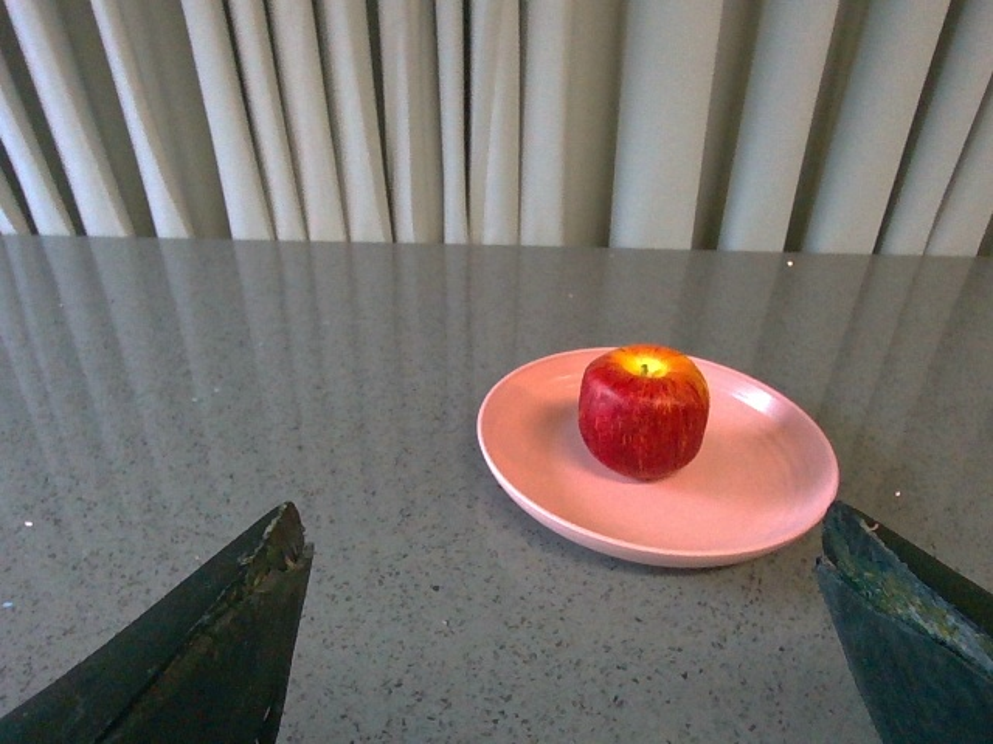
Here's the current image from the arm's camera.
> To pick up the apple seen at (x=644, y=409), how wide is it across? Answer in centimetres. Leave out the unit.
6.6
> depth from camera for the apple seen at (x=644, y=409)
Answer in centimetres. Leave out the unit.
30.3
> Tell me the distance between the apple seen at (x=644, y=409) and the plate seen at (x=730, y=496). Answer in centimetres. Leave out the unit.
7.5
